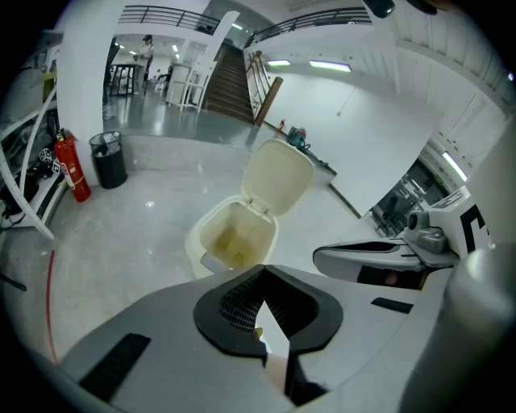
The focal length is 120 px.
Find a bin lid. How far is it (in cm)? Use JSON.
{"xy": [278, 175], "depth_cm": 35.3}
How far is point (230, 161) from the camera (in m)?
1.13
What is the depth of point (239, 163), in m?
1.19
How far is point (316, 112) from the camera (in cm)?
267.4
